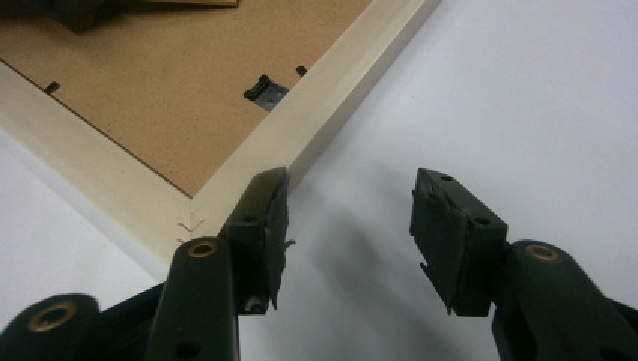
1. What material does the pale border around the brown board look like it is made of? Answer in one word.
Wood
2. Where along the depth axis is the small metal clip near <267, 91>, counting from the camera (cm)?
Depth: 14.2 cm.
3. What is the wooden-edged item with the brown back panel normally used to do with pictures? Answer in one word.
Display
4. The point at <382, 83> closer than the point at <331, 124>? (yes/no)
No.
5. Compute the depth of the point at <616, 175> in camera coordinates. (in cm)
It's 13.7 cm away.
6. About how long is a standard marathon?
About 42 kilometres
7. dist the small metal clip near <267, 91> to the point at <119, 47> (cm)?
Somewhere around 8.8 cm.
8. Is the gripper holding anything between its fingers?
No, there is nothing held between the gripper's fingers.
